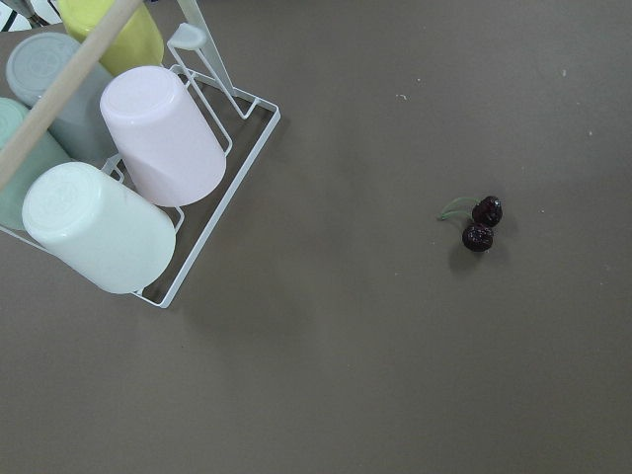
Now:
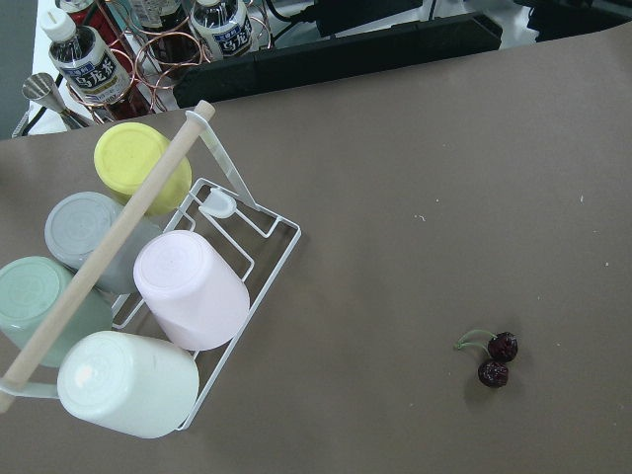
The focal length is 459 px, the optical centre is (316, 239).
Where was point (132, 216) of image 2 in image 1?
[97, 44]
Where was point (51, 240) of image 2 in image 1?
[13, 77]
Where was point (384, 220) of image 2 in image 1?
[365, 101]
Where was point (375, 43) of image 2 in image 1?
out of view
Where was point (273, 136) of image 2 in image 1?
[249, 25]
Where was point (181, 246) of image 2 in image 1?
[149, 74]
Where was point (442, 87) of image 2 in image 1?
out of view
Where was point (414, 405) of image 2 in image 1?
[398, 274]
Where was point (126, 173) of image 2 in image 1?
[91, 14]
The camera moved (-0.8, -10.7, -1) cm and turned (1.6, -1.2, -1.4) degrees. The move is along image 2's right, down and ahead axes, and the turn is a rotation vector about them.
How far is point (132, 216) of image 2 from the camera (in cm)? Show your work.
In image 1: (97, 44)
Lens distortion: small
Corrected for the turn = (97, 44) rotated by (-1.6, 1.2, 1.4) degrees = (116, 56)
Shift in y = 56 - 216 = -160 px
Pixels from centre = 56 - 239 = -183 px
Depth = (focal length * move down - pixels from centre * move ahead) / shift = (459 * (-10.7) - (-183) * (-1)) / (-160) = (-4911.3 - 183) / (-160) = -5094.3 / (-160) = 31.8 cm
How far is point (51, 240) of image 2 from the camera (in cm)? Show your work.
In image 1: (13, 77)
Lens distortion: small
Corrected for the turn = (13, 77) rotated by (-1.6, 1.2, 1.4) degrees = (33, 86)
Shift in y = 86 - 240 = -154 px
Pixels from centre = 86 - 239 = -153 px
Depth = (focal length * move down - pixels from centre * move ahead) / shift = (459 * (-10.7) - (-153) * (-1)) / (-154) = (-4911.3 - 153) / (-154) = -5064.3 / (-154) = 32.9 cm
